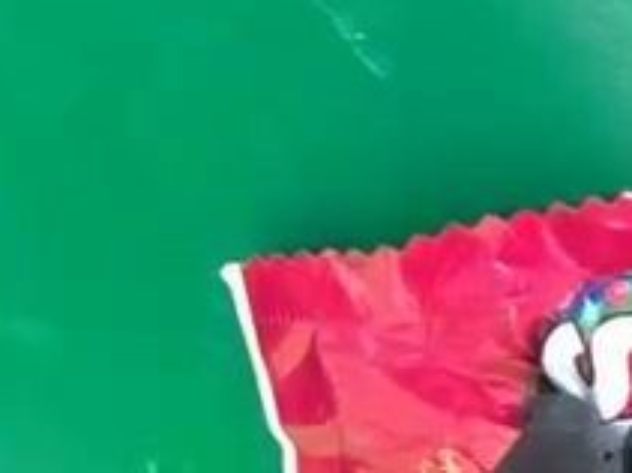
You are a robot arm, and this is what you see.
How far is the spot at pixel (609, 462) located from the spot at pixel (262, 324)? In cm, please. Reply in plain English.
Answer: Straight-line distance, the spot at pixel (609, 462) to the spot at pixel (262, 324): 3.6 cm.
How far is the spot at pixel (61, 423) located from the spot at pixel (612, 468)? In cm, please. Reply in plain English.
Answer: Straight-line distance, the spot at pixel (61, 423) to the spot at pixel (612, 468): 6.5 cm.
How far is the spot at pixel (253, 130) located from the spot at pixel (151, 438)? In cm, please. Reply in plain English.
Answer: Straight-line distance, the spot at pixel (253, 130) to the spot at pixel (151, 438): 3.9 cm.
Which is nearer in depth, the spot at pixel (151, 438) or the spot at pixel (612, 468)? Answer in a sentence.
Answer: In the depth comparison of the spot at pixel (151, 438) and the spot at pixel (612, 468), the closer one is the spot at pixel (612, 468).
